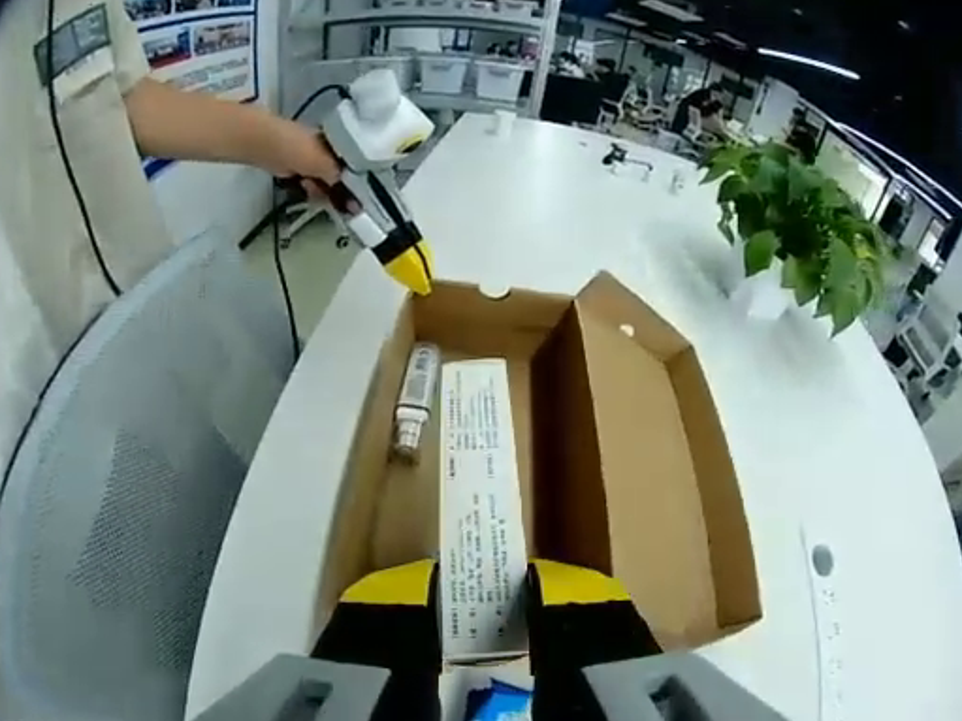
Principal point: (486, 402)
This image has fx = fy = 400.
### Identify the label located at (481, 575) and give its position relative to the camera as x, y, z in centimeters, using the axes x right, y up, z backward.
[-0.1, -5.5, -10.8]

